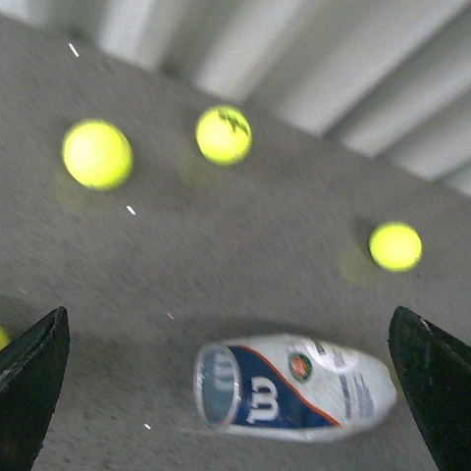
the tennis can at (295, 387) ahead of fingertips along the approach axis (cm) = 15.3
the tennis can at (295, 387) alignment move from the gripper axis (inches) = right: 3.3 / down: 8.3
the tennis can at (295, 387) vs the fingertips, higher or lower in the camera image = lower
